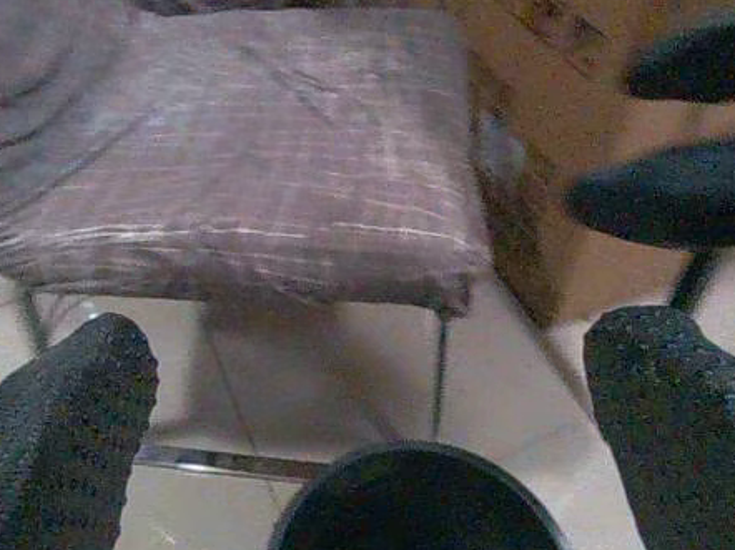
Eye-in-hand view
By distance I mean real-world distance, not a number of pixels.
Between the point at column 601, row 359 and the point at column 85, row 392, what's the distance?
6.8 cm
What's the 3D distance the point at column 112, row 472 to the point at column 335, row 358?
85.6 cm
The point at column 250, row 484 farther than the point at column 393, row 283 by?
27.6 cm
I need the depth offset of the point at column 335, row 358 relative to the point at column 112, row 472, please.
85.1 cm
Does the point at column 601, row 359 or the point at column 85, row 392 sit farther from the camera?
the point at column 601, row 359
